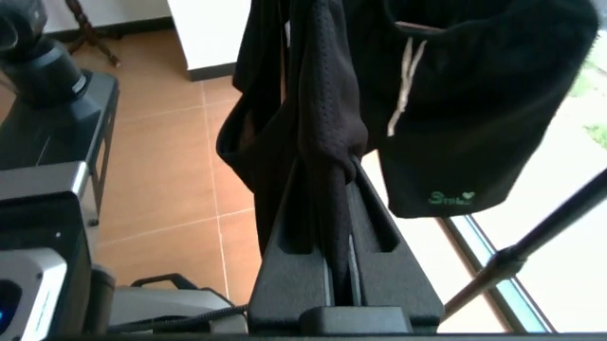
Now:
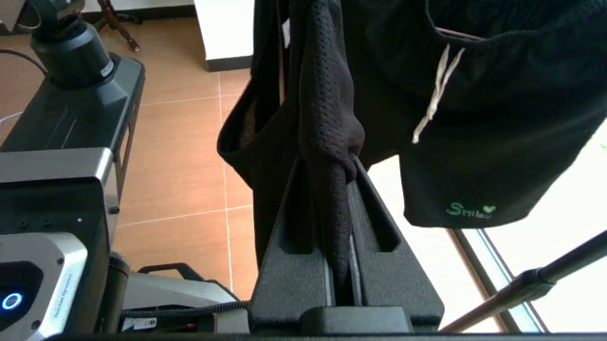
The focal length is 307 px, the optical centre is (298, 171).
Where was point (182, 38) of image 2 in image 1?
[162, 50]
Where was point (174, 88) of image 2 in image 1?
[157, 100]
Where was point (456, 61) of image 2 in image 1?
[420, 53]
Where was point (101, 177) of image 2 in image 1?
[77, 191]
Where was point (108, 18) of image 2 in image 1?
[87, 35]
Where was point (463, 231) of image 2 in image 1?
[452, 219]
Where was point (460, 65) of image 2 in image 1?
[424, 57]
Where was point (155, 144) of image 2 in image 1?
[141, 157]
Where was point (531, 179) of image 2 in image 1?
[505, 163]
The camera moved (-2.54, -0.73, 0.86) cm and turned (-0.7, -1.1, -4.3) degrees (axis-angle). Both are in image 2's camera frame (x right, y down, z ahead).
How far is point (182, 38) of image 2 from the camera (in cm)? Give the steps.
In image 1: (162, 50)
Lens distortion: small
With the camera's turn undone = (162, 50) rotated by (0.7, 1.1, 4.3) degrees = (178, 37)
Shift in x = 178 - 182 = -4 px, too small to triangulate
Depth by eye ≈ 222.8 cm
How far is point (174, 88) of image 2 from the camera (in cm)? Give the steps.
In image 1: (157, 100)
Lens distortion: small
With the camera's turn undone = (157, 100) rotated by (0.7, 1.1, 4.3) degrees = (169, 87)
Shift in x = 169 - 174 = -5 px, too small to triangulate
Depth by eye ≈ 185.1 cm
